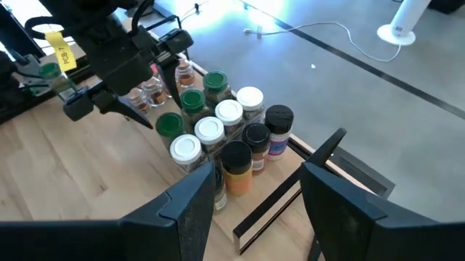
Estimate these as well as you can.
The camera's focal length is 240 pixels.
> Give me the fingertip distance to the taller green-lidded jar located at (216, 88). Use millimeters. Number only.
321
